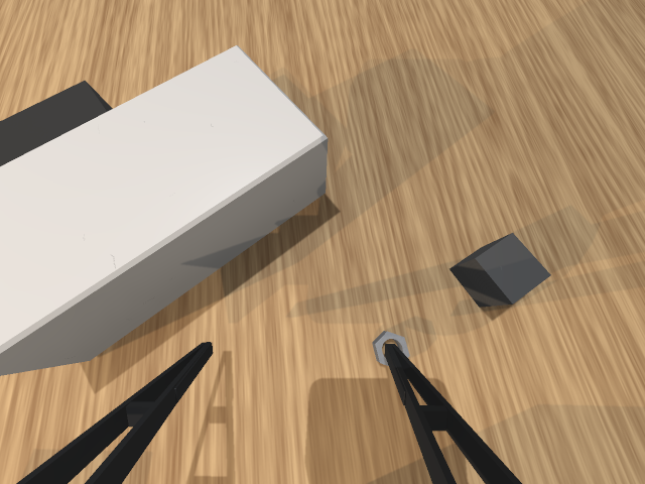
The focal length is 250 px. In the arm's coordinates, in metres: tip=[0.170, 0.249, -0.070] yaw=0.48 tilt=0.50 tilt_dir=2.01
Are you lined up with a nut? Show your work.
Nut: at (380, 342)
Going straight down, the gripper lands at: (301, 344)
Offset right in the picture ≈ 0.034 m
Offset up in the picture ≈ 0.002 m
Picture right, in the arm's axes = (cos(yaw), sin(yaw)) = (cos(0.48), sin(0.48)) = (0.887, 0.462)
Picture up, in the arm's axes = (-sin(yaw), cos(yaw)) = (-0.462, 0.887)
Move = offset right * picture right + offset up * picture up = 0.034 * (0.887, 0.462) + 0.002 * (-0.462, 0.887) = (0.029, 0.017) m
New position = tip + move = (0.170, 0.249) + (0.029, 0.017) = (0.199, 0.266) m
Distance to move = sqrt(0.029^2 + 0.017^2) = 0.034 m
Lined up (within 0.02 m)? 0.034 >= 0.02, so no
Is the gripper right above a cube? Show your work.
Cube: at (500, 272)
Going straight down, the gripper lands at: (301, 344)
Offset right in the picture ≈ 0.079 m
Offset up in the picture ≈ 0.029 m
Picture right, in the arm's axes = (cos(yaw), sin(yaw)) = (cos(0.48), sin(0.48)) = (0.887, 0.462)
Picture up, in the arm's axes = (-sin(yaw), cos(yaw)) = (-0.462, 0.887)
Move = offset right * picture right + offset up * picture up = 0.079 * (0.887, 0.462) + 0.029 * (-0.462, 0.887) = (0.057, 0.062) m
New position = tip + move = (0.170, 0.249) + (0.057, 0.062) = (0.227, 0.311) m
Distance to move = sqrt(0.057^2 + 0.062^2) = 0.084 m
Lined up (within 0.02 m)? 0.084 >= 0.02, so no
